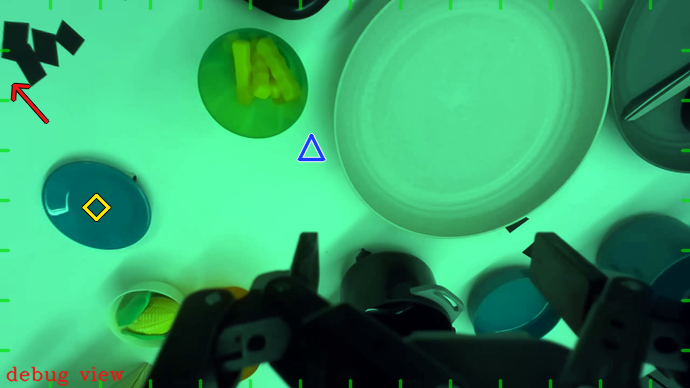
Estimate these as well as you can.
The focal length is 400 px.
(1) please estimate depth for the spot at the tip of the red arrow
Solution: 346 mm
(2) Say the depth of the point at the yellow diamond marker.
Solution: 392 mm
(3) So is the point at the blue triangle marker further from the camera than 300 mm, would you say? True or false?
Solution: true
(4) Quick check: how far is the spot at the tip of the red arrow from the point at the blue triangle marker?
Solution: 264 mm
